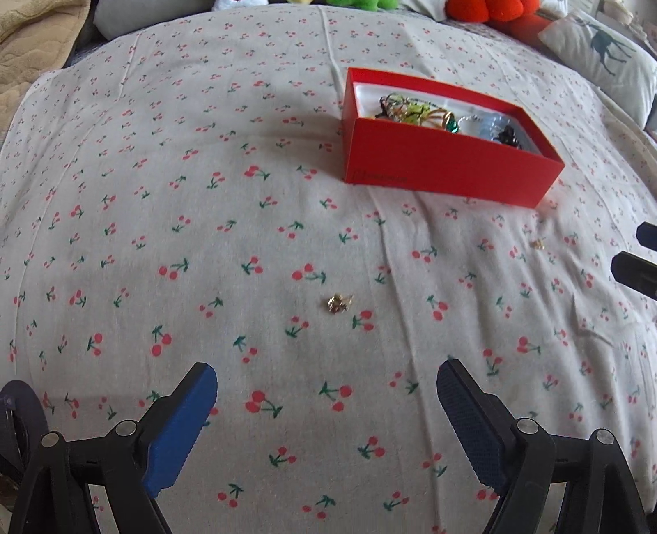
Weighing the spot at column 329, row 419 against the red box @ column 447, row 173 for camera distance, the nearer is the spot at column 329, row 419.
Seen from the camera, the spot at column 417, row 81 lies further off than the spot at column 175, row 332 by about 2.8 inches.
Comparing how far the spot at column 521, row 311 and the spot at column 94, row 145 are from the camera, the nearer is the spot at column 521, row 311.
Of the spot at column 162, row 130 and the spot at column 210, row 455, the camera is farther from the spot at column 162, row 130.
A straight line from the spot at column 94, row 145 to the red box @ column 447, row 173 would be 13.5 inches long.
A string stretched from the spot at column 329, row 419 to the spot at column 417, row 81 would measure 10.4 inches.
